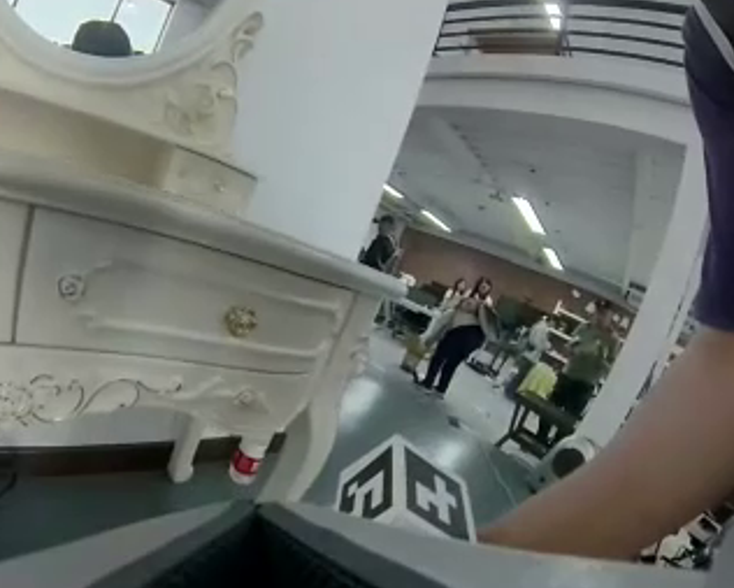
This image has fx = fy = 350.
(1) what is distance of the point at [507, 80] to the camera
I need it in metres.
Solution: 2.88 meters.
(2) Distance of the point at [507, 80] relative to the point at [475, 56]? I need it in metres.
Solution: 0.39 meters.
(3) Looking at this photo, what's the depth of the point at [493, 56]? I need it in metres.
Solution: 2.89 meters.
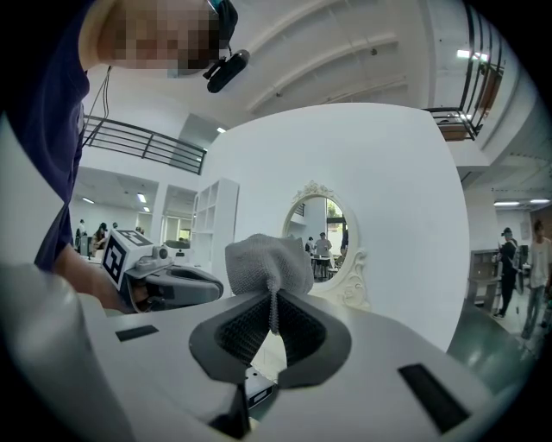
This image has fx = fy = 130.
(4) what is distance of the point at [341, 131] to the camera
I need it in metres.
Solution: 0.80 meters.
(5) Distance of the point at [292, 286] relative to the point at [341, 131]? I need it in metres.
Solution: 1.12 meters.
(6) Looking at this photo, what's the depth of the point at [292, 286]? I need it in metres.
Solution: 0.12 meters.
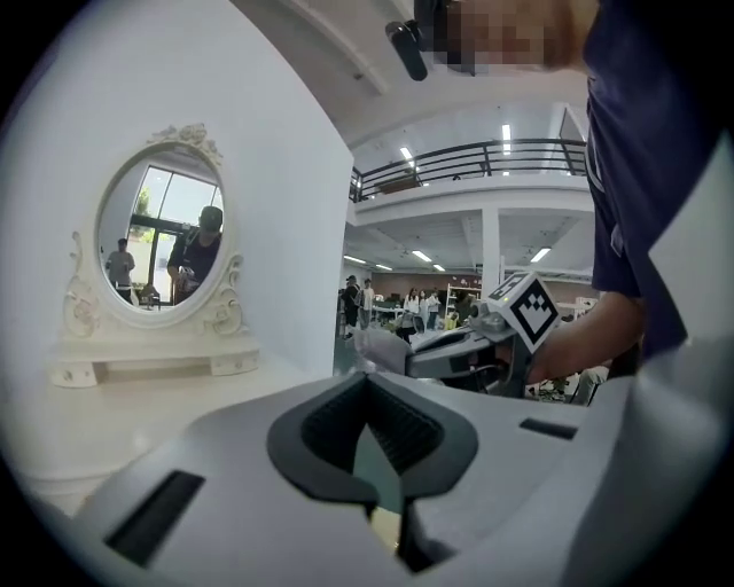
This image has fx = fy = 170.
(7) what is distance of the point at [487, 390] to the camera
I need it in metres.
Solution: 0.16 meters.
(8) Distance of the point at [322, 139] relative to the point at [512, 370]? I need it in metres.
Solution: 1.36 meters.
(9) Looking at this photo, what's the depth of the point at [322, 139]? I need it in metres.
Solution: 0.89 meters.
